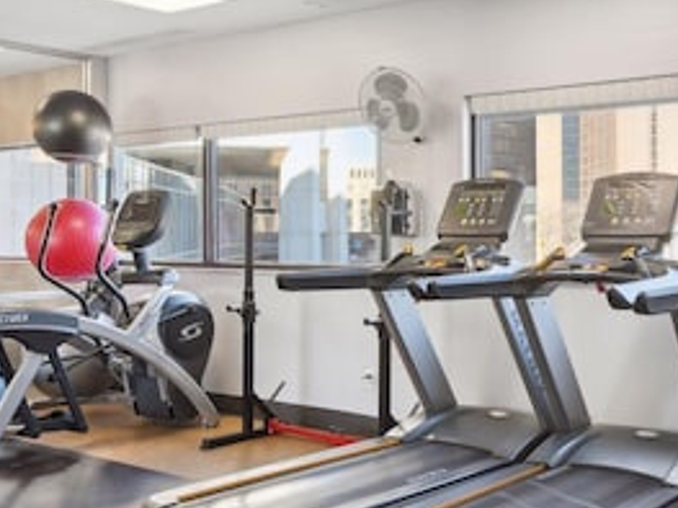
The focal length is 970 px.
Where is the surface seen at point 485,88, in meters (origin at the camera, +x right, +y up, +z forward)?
(0.89, 1.00, 5.81)

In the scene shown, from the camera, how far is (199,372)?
288 inches

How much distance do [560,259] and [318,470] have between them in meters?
1.55

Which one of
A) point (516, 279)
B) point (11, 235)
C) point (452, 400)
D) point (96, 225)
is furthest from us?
point (11, 235)

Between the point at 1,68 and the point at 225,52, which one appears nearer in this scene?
the point at 225,52

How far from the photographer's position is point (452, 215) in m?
5.14

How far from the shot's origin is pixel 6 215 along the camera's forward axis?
857cm

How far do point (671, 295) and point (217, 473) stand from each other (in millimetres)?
3113

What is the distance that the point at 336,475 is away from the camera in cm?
467

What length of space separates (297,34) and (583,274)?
3.48m

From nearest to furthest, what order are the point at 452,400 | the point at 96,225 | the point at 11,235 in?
1. the point at 452,400
2. the point at 96,225
3. the point at 11,235

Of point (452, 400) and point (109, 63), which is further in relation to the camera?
point (109, 63)

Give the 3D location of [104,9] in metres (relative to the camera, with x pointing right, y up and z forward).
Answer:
(-1.49, 1.61, 6.80)

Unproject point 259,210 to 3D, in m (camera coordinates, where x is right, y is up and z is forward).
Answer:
(-0.55, 0.32, 7.32)

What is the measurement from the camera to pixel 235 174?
7.66 m

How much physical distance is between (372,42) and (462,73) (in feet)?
2.67

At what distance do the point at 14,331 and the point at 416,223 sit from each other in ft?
7.78

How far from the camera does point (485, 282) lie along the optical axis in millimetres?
4483

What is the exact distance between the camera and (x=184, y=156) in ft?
26.3

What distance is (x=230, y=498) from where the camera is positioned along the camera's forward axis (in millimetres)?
4385

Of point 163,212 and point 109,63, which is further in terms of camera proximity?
point 109,63

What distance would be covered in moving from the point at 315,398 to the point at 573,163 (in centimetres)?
248

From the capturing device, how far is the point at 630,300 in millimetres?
3383
